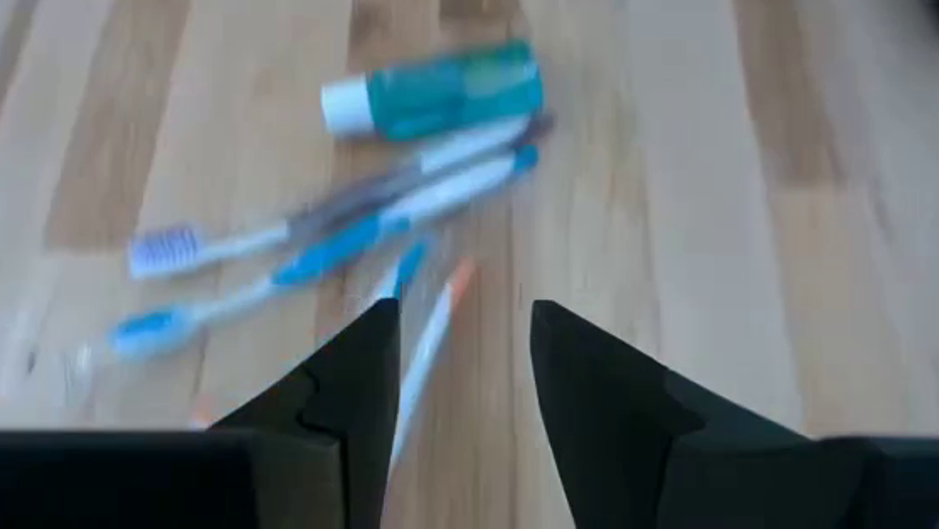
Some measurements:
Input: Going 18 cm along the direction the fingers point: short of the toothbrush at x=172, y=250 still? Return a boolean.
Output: false
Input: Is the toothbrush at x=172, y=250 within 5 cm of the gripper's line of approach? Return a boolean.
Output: false
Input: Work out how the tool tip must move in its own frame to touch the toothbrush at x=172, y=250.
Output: left 10.7 cm; down 2.9 cm; forward 10.4 cm
